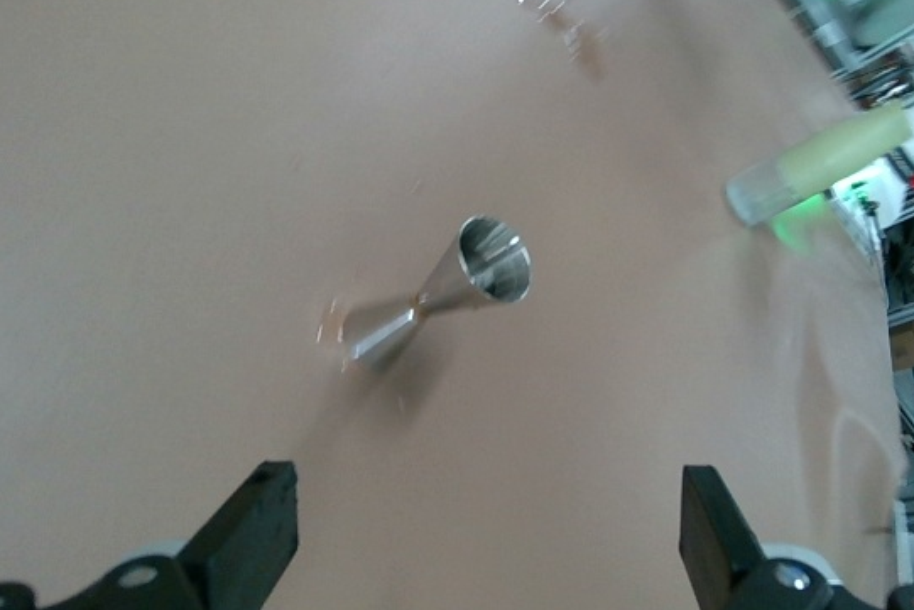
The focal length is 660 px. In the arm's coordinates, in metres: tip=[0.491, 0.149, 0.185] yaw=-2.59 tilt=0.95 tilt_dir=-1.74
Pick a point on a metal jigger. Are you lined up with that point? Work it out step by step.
Metal jigger: at (484, 271)
Where the gripper would land if lowered vertically: (210, 552)
Error right in the image ~ 0.078 m
Error up in the image ~ 0.133 m
Image right, in the arm's axes = (cos(yaw), sin(yaw)) = (cos(-2.59), sin(-2.59)) = (-0.852, -0.524)
Image up, in the arm's axes = (-sin(yaw), cos(yaw)) = (0.524, -0.852)
Move = error right * image right + error up * image up = 0.078 * (-0.852, -0.524) + 0.133 * (0.524, -0.852) = (0.003, -0.154) m
Goal = tip + move = (0.491, 0.149) + (0.003, -0.154) = (0.494, -0.005) m
Length of the move = sqrt(0.003**2 + (-0.154)**2) = 0.154 m
Lined up (within 0.02 m)? 0.154 >= 0.02, so no
